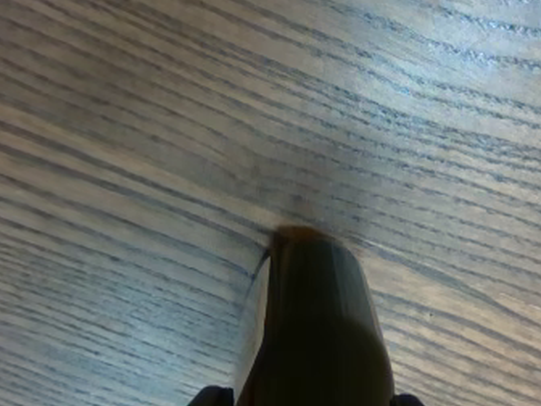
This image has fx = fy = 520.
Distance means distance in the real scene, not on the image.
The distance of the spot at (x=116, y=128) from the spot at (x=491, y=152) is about 11 cm.
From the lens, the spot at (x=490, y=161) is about 15 cm away.
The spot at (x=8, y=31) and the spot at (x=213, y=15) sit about 5 cm from each other.
